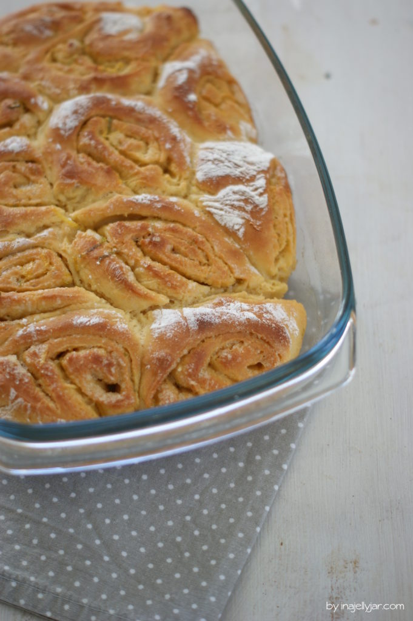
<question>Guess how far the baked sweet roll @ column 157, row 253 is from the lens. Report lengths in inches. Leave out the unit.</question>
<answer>17.5</answer>
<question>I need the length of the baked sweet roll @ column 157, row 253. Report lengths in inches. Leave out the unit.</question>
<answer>3.5</answer>
